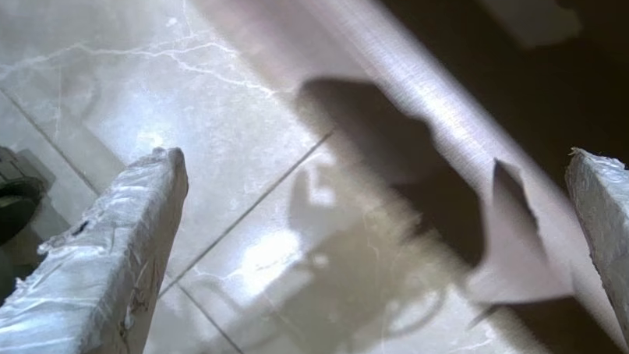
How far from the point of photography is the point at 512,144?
1.771 feet

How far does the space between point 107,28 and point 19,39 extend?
114 mm

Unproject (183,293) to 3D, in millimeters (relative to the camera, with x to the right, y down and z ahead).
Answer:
(-157, 141, 606)

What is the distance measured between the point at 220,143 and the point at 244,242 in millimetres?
119

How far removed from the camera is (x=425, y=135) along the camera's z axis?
0.55 m

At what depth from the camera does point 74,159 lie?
2.041 ft

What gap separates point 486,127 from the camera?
21.42 inches

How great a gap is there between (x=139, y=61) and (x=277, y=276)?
300 mm

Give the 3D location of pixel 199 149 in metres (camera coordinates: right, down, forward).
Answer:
(-0.134, -0.032, 0.596)

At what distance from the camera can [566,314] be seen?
1.755ft

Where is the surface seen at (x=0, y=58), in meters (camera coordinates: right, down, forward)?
(-0.383, -0.144, 0.633)

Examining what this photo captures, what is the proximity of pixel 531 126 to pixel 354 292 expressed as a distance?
269 millimetres

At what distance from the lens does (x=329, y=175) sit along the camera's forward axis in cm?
57.2

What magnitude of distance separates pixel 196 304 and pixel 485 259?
1.121 ft

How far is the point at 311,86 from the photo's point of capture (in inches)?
22.59

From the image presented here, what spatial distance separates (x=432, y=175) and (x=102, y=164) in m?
0.39

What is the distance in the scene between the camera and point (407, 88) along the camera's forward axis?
55.7cm

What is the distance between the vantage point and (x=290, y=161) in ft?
1.90
